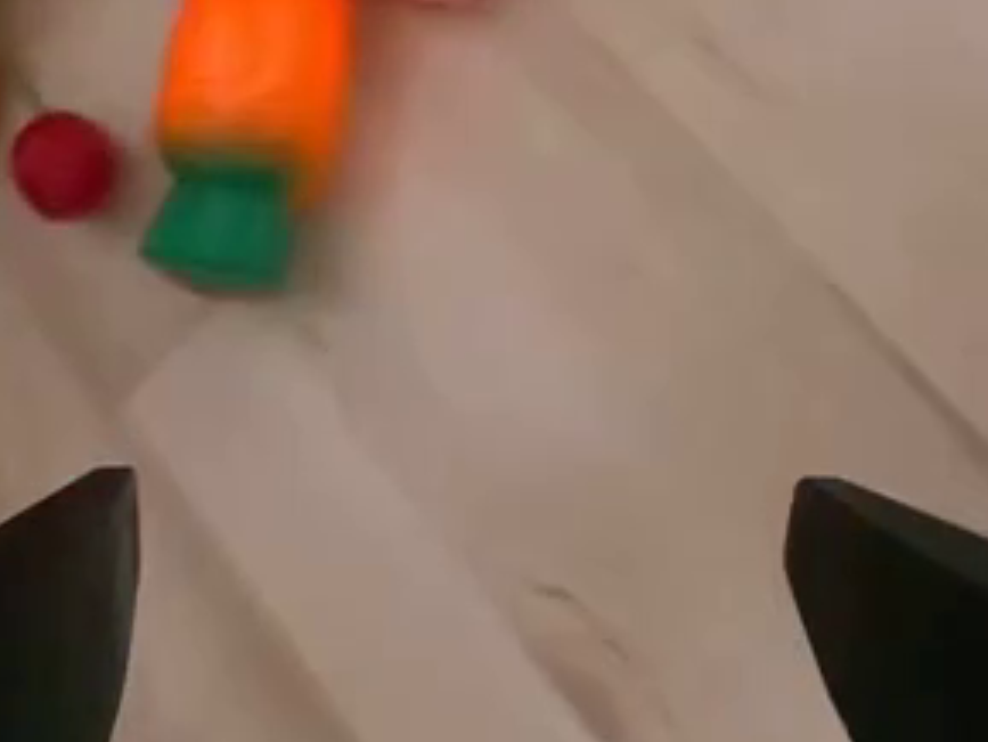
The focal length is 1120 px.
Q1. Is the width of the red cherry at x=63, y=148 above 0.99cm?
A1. Yes.

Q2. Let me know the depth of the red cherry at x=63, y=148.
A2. That's 24.7cm.

